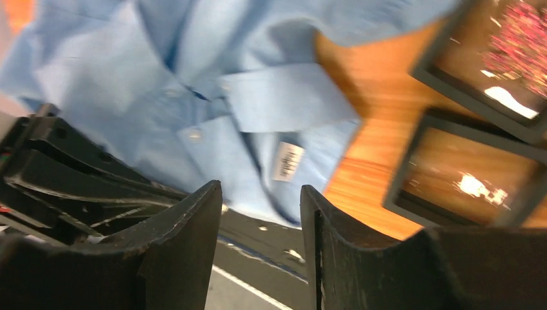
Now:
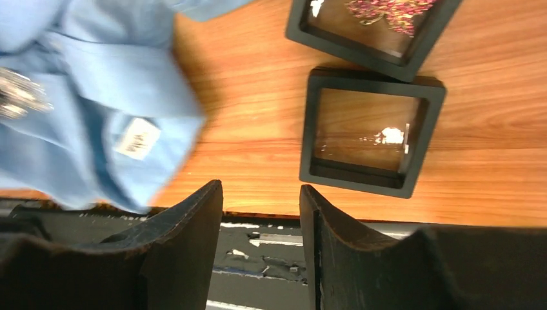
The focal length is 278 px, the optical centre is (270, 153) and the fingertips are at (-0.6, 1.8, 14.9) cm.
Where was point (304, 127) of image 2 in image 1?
[400, 158]
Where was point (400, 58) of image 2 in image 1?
[528, 119]
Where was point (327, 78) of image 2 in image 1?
[437, 119]
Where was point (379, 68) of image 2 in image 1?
[500, 122]
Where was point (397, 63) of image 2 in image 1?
[523, 123]
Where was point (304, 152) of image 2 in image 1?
[394, 182]
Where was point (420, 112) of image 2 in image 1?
[534, 175]
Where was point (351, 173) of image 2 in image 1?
[433, 213]
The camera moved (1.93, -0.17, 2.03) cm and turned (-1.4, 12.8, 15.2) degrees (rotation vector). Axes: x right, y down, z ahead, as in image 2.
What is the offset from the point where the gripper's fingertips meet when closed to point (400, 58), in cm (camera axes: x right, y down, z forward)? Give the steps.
Same point in image 1: (528, 119)
Lens distortion: small, but there's too little parallax to triangulate reliably
Estimated depth ≈ 13.6 cm
Right of the camera = (x - centre x) × depth / focal length = (400 - 270) × 13.6 / 278 = 6.4 cm
Down from the camera = (y - centre y) × depth / focal length = (58 - 153) × 13.6 / 278 = -4.6 cm
Offset = (right, down, depth) - fingertips = (6.4, -4.6, 13.6) - (-0.6, 1.8, 14.9) = (7.0, -6.4, -1.3) cm
Between the fingers? no
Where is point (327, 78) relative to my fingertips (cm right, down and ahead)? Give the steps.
Same point in image 1: (437, 119)
Lens distortion: small, but there's too little parallax to triangulate reliably
Estimated depth ≈ 14.8 cm
Right of the camera = (x - centre x) × depth / focal length = (327 - 270) × 14.8 / 278 = 3.0 cm
Down from the camera = (y - centre y) × depth / focal length = (78 - 153) × 14.8 / 278 = -4.0 cm
Offset = (right, down, depth) - fingertips = (3.0, -4.0, 14.8) - (-0.6, 1.8, 14.9) = (3.6, -5.8, -0.1) cm
Between the fingers? no
